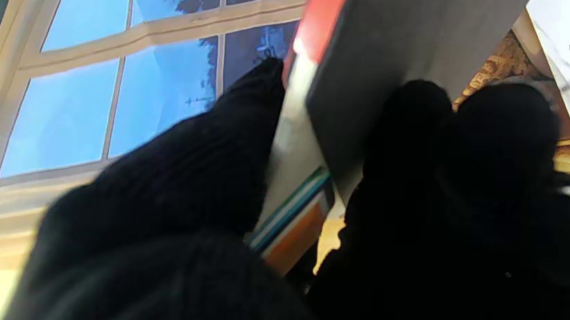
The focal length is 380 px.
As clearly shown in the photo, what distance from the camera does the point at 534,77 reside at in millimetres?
505

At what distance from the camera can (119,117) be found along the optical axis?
69.3 centimetres

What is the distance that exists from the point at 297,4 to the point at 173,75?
0.27 meters

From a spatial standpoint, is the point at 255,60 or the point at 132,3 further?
the point at 132,3

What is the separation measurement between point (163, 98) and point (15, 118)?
0.30 meters

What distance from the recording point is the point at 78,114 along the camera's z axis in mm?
721

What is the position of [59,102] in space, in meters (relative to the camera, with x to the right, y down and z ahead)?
(-0.427, -0.111, 0.747)

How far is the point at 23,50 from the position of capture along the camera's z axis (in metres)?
0.84

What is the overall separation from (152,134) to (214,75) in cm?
14.8

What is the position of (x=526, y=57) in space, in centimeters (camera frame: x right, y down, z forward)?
(35.5, -15.1, 52.2)

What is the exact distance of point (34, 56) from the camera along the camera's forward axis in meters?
0.82

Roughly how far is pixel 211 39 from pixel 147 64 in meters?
0.13

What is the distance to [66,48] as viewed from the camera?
0.81 metres

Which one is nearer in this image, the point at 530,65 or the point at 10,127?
the point at 530,65

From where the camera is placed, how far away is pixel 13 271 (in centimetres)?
60.5

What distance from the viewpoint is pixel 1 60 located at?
2.769 ft

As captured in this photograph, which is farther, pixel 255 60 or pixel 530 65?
pixel 255 60
